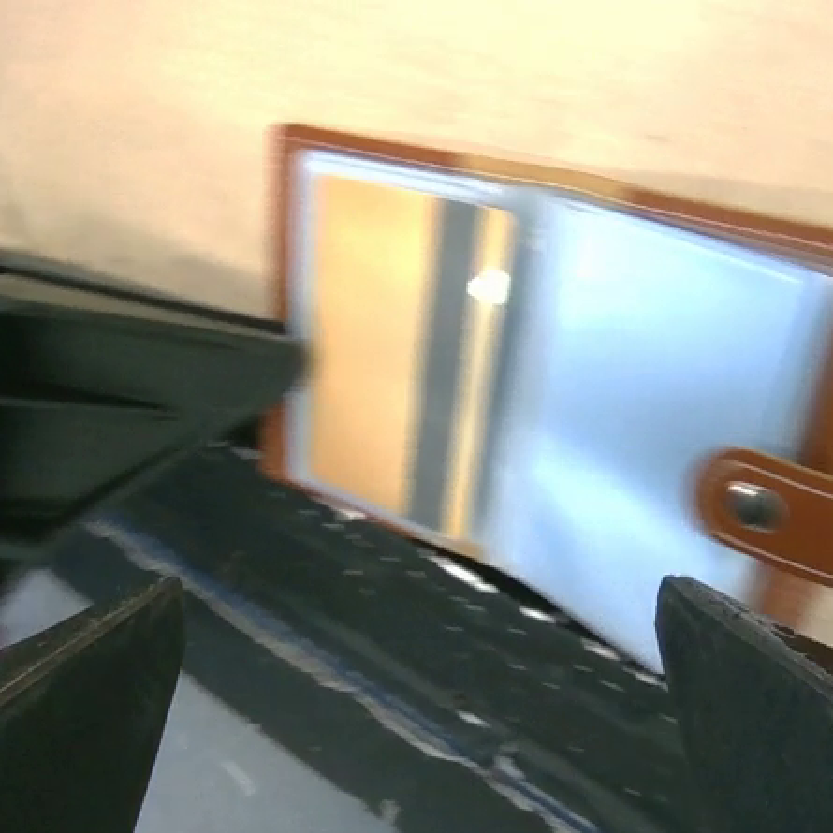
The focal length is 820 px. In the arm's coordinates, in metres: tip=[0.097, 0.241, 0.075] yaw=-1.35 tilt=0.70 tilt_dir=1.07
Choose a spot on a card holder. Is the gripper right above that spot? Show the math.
Card holder: at (772, 485)
Going straight down, the gripper lands at: (550, 493)
Offset right in the picture ≈ 0.050 m
Offset up in the picture ≈ 0.017 m
Picture right, in the arm's axes = (cos(yaw), sin(yaw)) = (cos(-1.35), sin(-1.35)) = (0.219, -0.976)
Picture up, in the arm's axes = (-sin(yaw), cos(yaw)) = (0.976, 0.219)
Move = offset right × picture right + offset up × picture up = 0.050 × (0.219, -0.976) + 0.017 × (0.976, 0.219) = (0.028, -0.045) m
Goal = tip + move = (0.097, 0.241) + (0.028, -0.045) = (0.125, 0.196) m
Length of the move = √(0.028² + (-0.045)²) = 0.053 m
Lined up (within 0.02 m)? 0.053 ≥ 0.02, so no
